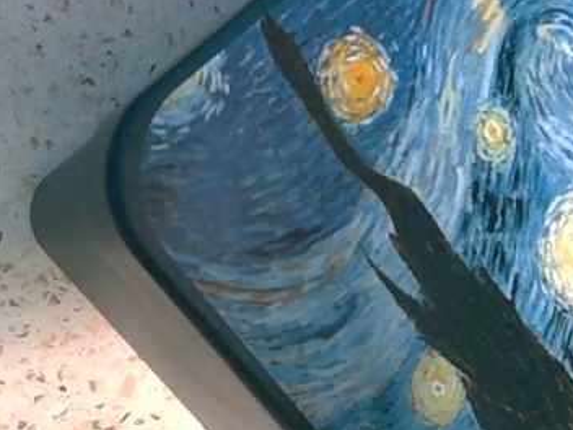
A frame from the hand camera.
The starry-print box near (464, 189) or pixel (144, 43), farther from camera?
pixel (144, 43)

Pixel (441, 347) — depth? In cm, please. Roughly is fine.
around 10 centimeters

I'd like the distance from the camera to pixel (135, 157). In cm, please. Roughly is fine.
around 7 centimeters

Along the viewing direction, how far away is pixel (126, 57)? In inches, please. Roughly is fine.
around 6 inches

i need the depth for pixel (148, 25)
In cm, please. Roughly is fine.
around 16 centimeters

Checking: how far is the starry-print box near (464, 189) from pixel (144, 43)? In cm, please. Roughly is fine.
around 9 centimeters

